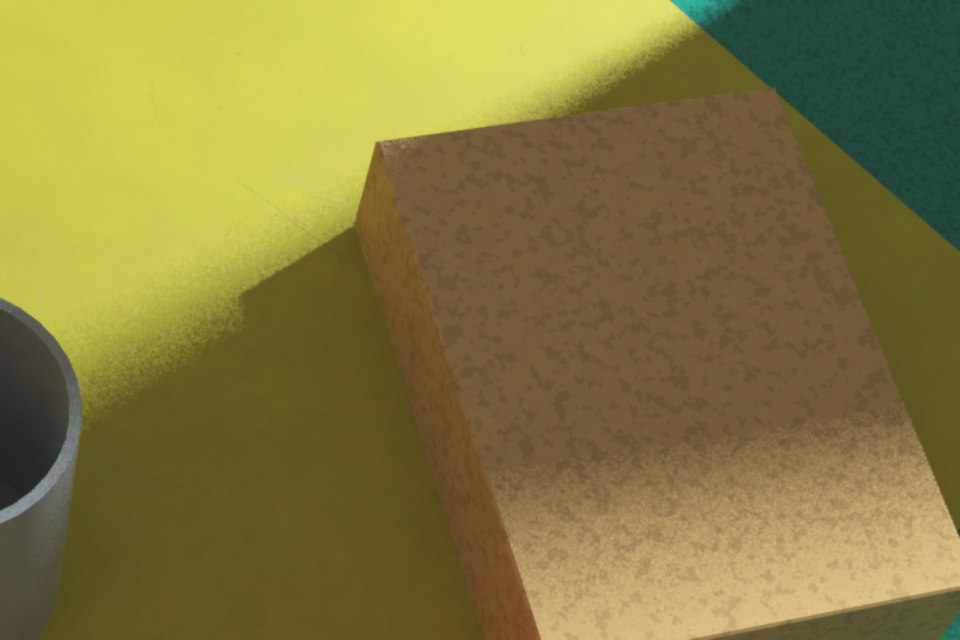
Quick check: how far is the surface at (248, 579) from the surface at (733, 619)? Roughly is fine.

14 cm.

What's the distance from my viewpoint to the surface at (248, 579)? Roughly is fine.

80 cm.

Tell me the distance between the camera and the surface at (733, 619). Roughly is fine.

77 cm.

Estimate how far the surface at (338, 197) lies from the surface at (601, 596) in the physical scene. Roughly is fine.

17 cm.

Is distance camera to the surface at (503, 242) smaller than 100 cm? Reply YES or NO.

YES.

